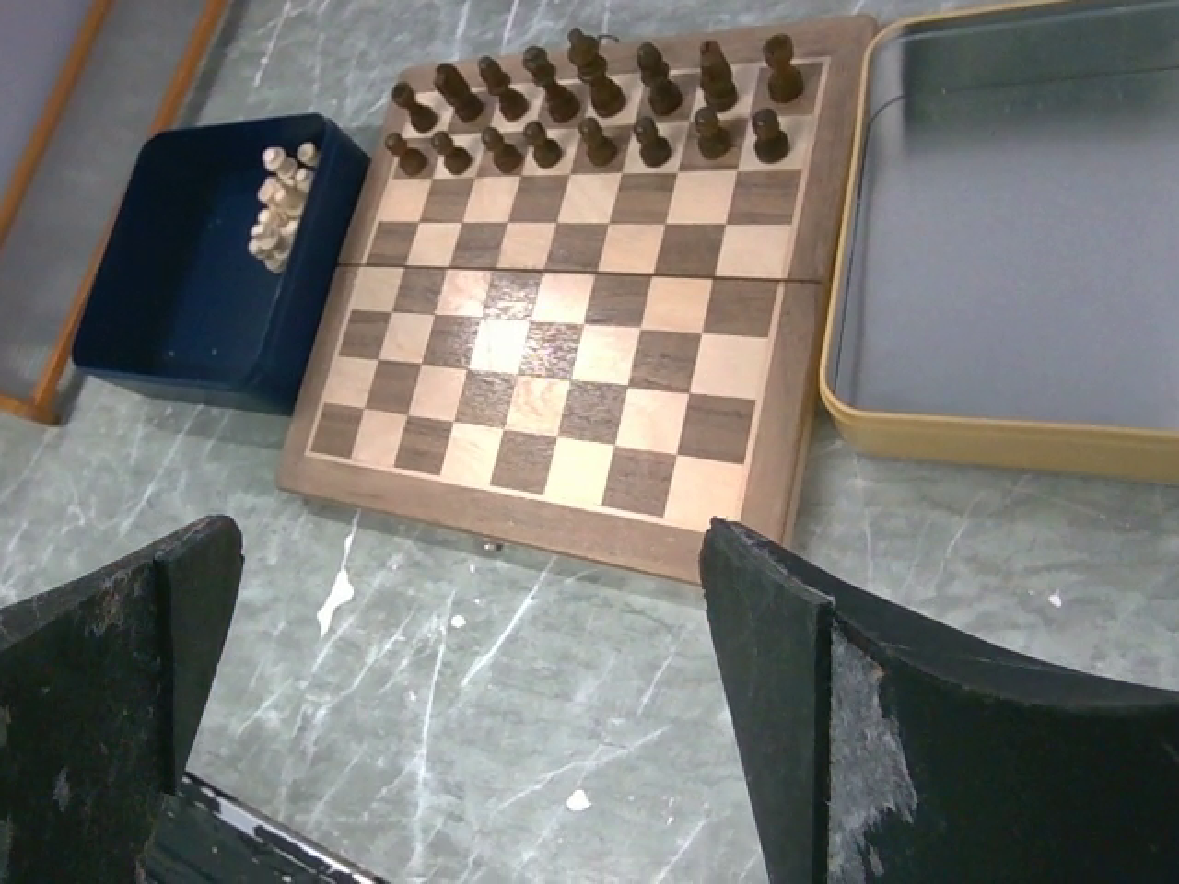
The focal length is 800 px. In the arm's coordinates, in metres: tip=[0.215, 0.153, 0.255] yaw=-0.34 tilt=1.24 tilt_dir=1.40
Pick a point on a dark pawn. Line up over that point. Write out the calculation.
Dark pawn: pixel (424, 118)
Where the gripper would land: (733, 642)
Error right in the picture ≈ -0.150 m
Error up in the picture ≈ 0.317 m
Picture right, in the arm's axes = (cos(yaw), sin(yaw)) = (cos(-0.34), sin(-0.34)) = (0.943, -0.333)
Picture up, in the arm's axes = (-sin(yaw), cos(yaw)) = (0.333, 0.943)
Move = error right × picture right + error up × picture up = -0.150 × (0.943, -0.333) + 0.317 × (0.333, 0.943) = (-0.036, 0.349) m
Target = tip + move = (0.215, 0.153) + (-0.036, 0.349) = (0.179, 0.502) m
Length of the move = √((-0.036)² + 0.349²) = 0.351 m
Lined up already (within 0.02 m)? 0.351 ≥ 0.02, so no
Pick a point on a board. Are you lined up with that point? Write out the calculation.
Board: pixel (553, 404)
Where the gripper would land: (733, 642)
Error right in the picture ≈ -0.074 m
Error up in the picture ≈ 0.118 m
Picture right, in the arm's axes = (cos(yaw), sin(yaw)) = (cos(-0.34), sin(-0.34)) = (0.943, -0.333)
Picture up, in the arm's axes = (-sin(yaw), cos(yaw)) = (0.333, 0.943)
Move = error right × picture right + error up × picture up = -0.074 × (0.943, -0.333) + 0.118 × (0.333, 0.943) = (-0.030, 0.136) m
Target = tip + move = (0.215, 0.153) + (-0.030, 0.136) = (0.185, 0.289) m
Length of the move = √((-0.030)² + 0.136²) = 0.139 m
Lined up (within 0.02 m)? 0.139 ≥ 0.02, so no
